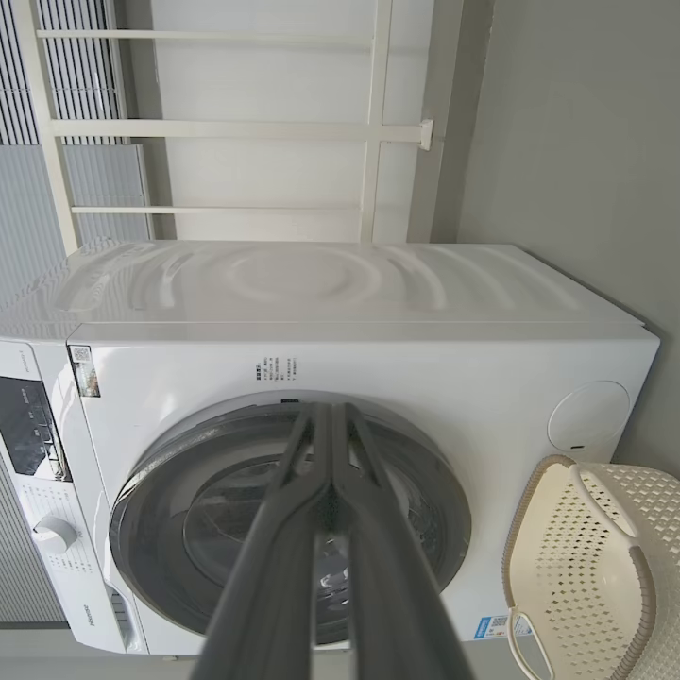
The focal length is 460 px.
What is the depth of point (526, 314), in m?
0.539
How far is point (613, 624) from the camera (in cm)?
57.8
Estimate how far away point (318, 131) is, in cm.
105.7
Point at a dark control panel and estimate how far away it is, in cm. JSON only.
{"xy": [25, 425], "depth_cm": 53.3}
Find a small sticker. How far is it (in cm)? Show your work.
Position in the image: (84, 371)
Edges: (78, 345), (90, 397)
Span in the image = √((90 − 78)² + (397 − 345)²) = 53 px
Physical span ≈ 6.0 cm
Distance from the camera = focal length × physical span ÷ span in the image = 460 × 6.0 ÷ 53 = 52.1 cm
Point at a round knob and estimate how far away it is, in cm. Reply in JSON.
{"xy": [54, 535], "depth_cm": 59.3}
